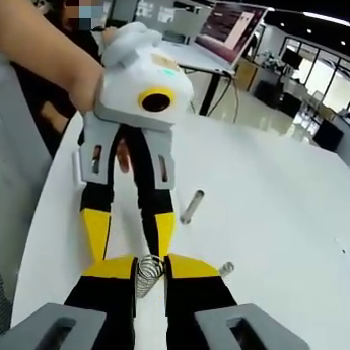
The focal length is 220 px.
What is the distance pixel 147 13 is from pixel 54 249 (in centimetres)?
516.4

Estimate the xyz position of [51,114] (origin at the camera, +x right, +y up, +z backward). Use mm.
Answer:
(-474, 236, -709)

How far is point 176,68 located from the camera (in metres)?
0.155

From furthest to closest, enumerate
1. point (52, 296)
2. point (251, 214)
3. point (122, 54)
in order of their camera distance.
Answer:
point (251, 214) → point (52, 296) → point (122, 54)

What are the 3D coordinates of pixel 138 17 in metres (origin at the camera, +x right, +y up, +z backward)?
(-0.694, 3.523, -3.837)

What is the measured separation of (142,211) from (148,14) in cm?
514.0

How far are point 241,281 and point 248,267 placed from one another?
0.091ft

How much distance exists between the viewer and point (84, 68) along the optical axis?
187 millimetres

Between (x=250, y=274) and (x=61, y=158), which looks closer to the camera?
(x=250, y=274)

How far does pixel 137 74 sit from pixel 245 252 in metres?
0.274

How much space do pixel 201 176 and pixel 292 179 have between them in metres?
0.293

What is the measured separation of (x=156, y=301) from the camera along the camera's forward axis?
0.202m

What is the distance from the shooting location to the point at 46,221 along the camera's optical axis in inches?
8.93

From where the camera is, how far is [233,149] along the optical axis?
1.742 ft

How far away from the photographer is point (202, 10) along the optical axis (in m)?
3.896

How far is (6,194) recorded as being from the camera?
0.667 feet

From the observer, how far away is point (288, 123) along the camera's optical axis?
13.005 ft

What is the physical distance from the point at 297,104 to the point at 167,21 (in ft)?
11.422

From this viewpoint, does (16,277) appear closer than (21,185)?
Yes

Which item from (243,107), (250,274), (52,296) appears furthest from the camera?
(243,107)

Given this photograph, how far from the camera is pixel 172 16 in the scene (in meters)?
3.903

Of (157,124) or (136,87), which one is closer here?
(136,87)

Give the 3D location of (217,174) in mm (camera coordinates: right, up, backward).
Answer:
(85, 2, -424)
